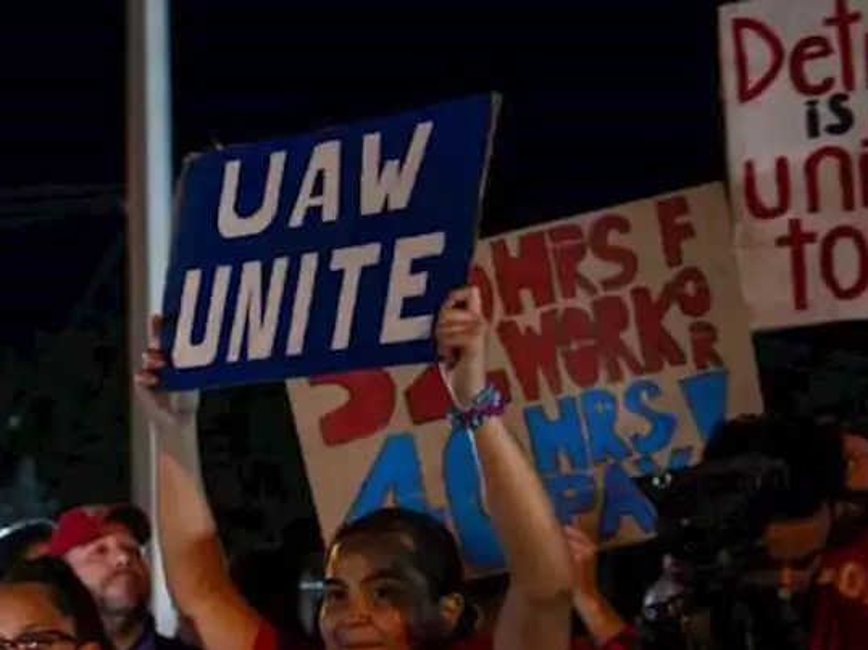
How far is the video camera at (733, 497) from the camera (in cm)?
485.2
